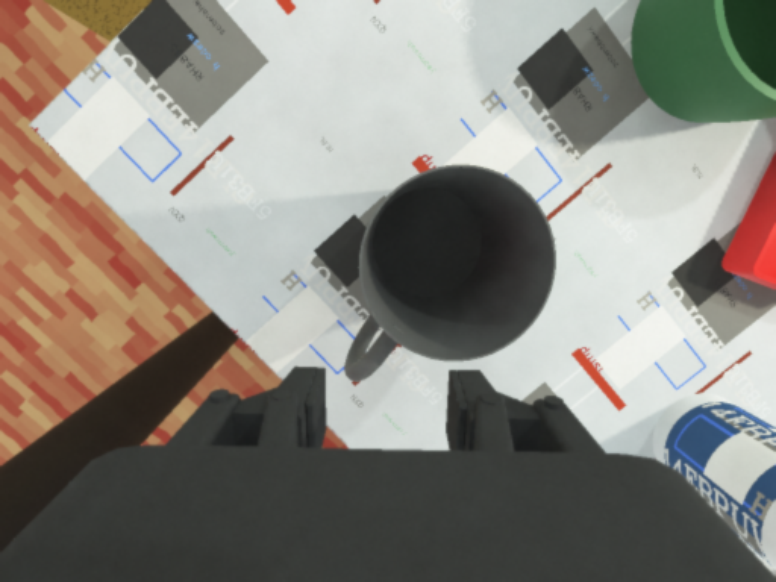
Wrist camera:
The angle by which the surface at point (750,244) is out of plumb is 0 deg.
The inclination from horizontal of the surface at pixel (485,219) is 86 deg.
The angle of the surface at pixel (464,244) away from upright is 90 deg.
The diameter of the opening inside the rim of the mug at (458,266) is 8.6 cm.
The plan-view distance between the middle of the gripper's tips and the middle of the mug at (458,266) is 4.5 cm.
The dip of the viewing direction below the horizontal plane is 79 deg.
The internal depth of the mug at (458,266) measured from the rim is 11.2 cm.
